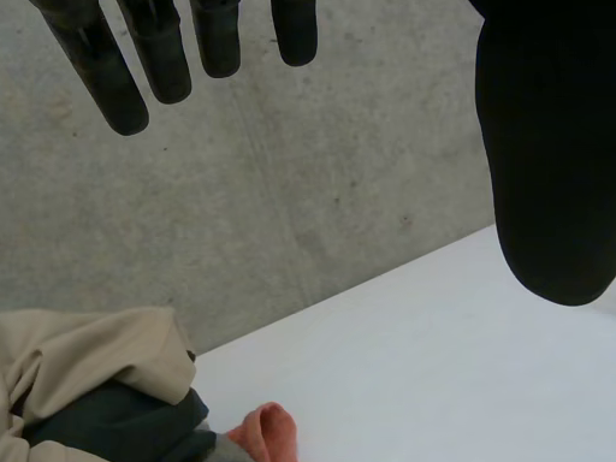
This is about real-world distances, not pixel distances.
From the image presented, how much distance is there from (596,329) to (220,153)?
1.760 feet

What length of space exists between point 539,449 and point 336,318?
380mm

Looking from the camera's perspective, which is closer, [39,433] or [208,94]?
[39,433]

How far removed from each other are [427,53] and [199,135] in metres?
0.424

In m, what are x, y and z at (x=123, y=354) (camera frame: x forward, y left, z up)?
(0.341, 0.134, -0.089)

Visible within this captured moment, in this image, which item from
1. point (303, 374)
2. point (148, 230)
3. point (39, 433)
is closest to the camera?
point (39, 433)

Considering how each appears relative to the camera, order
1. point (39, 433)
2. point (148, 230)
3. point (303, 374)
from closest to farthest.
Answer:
point (39, 433), point (303, 374), point (148, 230)

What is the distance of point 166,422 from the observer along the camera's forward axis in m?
0.331

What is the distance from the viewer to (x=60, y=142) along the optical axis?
0.647 metres

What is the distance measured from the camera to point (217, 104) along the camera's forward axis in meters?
0.711

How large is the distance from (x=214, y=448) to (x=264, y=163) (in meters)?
0.466

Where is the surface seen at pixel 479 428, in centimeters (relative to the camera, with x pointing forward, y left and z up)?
(39.7, -14.3, -16.6)

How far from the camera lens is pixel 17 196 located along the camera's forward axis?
0.637 metres

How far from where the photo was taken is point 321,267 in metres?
0.800

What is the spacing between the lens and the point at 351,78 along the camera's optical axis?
778 millimetres

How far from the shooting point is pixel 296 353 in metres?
0.642

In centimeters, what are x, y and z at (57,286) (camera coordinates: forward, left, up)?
(66.8, 35.8, -8.0)

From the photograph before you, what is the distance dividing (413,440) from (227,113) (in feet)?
1.709

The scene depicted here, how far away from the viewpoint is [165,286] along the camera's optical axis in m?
0.718

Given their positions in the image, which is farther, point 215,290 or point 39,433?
point 215,290

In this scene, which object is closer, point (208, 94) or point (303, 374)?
point (303, 374)

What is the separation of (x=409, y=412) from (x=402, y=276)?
0.363 metres

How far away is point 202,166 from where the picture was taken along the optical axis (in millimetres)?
715
